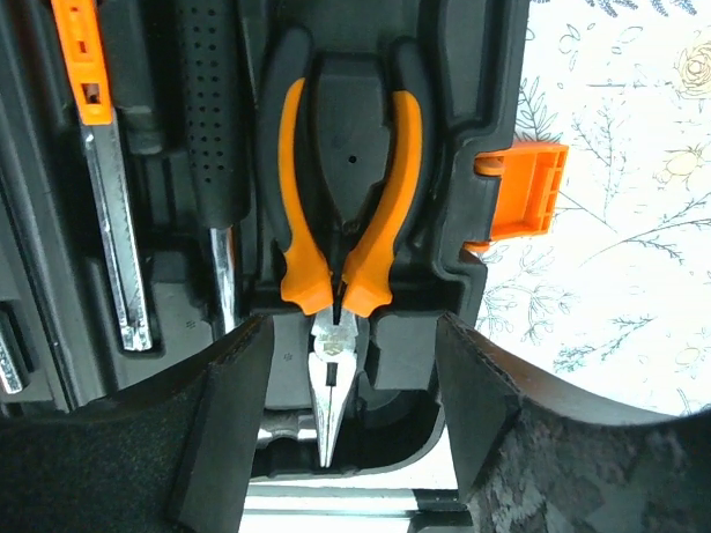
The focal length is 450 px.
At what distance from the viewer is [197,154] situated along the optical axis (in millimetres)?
147

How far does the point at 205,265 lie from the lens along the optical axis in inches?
6.86

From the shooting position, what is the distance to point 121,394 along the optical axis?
0.271 feet

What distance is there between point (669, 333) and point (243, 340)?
21.8 centimetres

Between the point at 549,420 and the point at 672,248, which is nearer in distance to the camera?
the point at 549,420

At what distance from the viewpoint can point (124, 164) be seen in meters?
0.14

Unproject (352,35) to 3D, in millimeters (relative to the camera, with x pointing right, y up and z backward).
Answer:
(-1, 76, -148)

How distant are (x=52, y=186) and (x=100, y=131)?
2.2 cm

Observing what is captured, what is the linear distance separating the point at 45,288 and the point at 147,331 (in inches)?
1.42

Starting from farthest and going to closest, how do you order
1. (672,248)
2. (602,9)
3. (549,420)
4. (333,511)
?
(333,511)
(672,248)
(602,9)
(549,420)

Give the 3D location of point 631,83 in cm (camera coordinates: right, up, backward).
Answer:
(10.5, 7.0, -17.1)

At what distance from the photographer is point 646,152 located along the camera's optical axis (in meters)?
0.18

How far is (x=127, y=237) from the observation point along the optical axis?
0.15m

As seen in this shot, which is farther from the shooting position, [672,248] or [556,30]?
[672,248]

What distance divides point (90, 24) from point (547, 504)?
0.15 metres

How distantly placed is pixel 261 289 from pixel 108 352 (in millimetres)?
62

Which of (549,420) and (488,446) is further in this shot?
(488,446)

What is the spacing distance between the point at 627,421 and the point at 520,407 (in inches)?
0.66

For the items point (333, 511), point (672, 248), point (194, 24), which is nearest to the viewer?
point (194, 24)

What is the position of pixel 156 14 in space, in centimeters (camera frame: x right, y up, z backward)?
(-5.9, 7.4, -13.2)

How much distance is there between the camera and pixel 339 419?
0.19 metres

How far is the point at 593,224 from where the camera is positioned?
0.20 meters

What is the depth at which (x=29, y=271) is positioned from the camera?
0.15m
